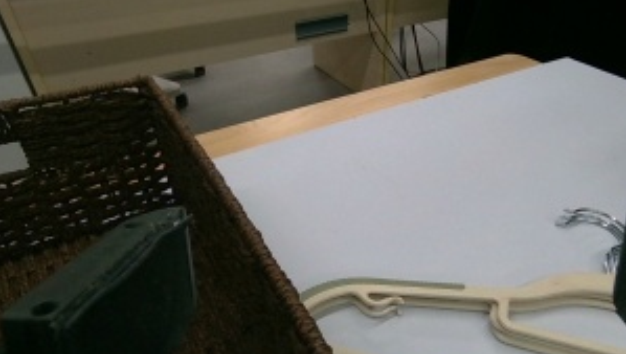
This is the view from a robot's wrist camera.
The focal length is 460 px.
distant one of point 470,49, point 377,38	Point 377,38.
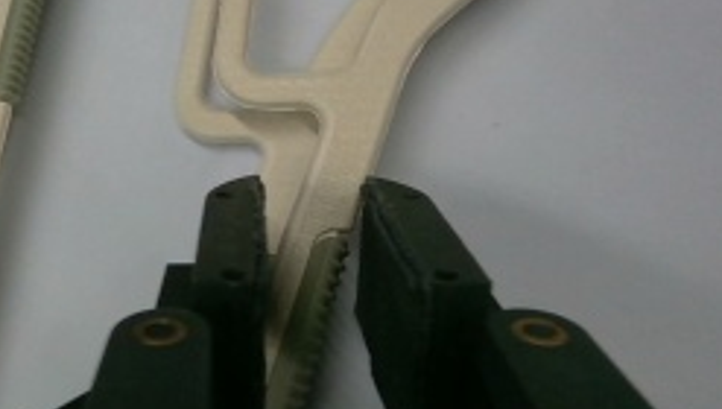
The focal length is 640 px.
distant one of point 89,243, point 285,357	Point 89,243.
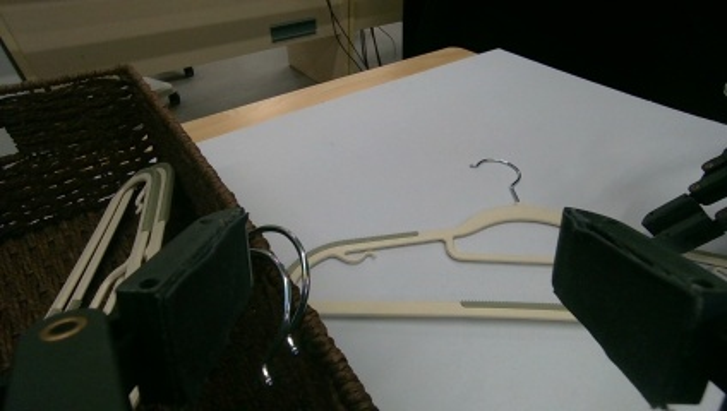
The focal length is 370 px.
distant one of point 371,81, point 246,62	Point 246,62.
